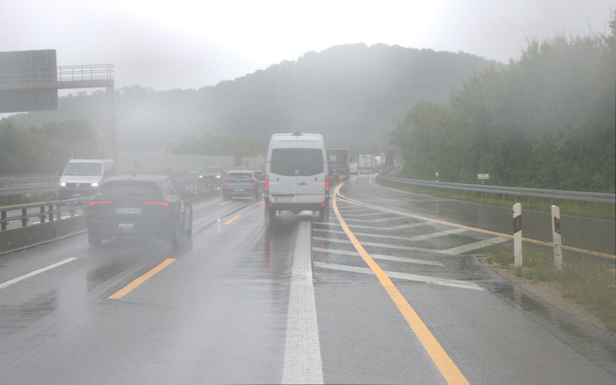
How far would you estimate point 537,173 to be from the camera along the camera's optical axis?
5702cm

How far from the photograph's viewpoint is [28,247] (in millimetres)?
18886

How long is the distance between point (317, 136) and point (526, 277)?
1674 cm

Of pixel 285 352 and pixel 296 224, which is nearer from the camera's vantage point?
pixel 285 352

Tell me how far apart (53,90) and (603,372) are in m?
72.0

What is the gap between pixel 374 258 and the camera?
19289 mm

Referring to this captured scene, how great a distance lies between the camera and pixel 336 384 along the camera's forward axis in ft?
26.6

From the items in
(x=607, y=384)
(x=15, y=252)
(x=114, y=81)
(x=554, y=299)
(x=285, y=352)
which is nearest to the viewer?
(x=607, y=384)

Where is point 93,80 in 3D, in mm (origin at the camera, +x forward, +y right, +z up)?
(75819, -14681, 7414)

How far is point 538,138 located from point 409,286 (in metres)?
43.5

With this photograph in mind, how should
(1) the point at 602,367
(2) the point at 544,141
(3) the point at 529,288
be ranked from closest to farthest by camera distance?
(1) the point at 602,367, (3) the point at 529,288, (2) the point at 544,141

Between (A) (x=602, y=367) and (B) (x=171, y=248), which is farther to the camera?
(B) (x=171, y=248)

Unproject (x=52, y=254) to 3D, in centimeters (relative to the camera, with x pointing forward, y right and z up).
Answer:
(2042, -471, -121)

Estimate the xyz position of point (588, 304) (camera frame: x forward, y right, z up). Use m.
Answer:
(12.63, 3.25, -1.32)

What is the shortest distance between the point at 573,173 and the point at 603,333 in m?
41.1

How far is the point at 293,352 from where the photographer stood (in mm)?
9251

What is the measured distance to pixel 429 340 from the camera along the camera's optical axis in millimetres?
10000

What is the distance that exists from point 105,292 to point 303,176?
483 inches

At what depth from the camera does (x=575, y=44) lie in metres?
50.1

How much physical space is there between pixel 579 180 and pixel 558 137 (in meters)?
6.75

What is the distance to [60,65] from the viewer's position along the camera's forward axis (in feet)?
254

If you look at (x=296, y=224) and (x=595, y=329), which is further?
(x=296, y=224)

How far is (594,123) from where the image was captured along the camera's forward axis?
47.7m
